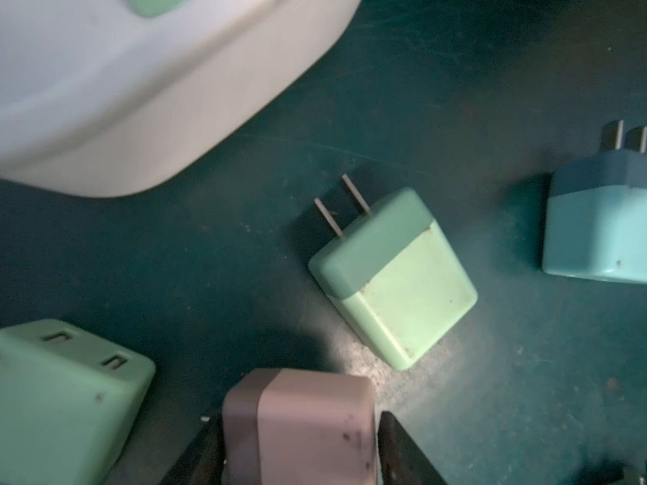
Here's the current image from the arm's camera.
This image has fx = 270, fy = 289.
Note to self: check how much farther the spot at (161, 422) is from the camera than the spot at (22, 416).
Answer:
28 mm
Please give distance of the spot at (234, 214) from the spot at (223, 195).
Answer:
7 mm
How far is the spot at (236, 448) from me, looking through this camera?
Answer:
74 mm
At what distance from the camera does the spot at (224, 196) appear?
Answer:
99 mm
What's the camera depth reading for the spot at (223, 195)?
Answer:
99 mm
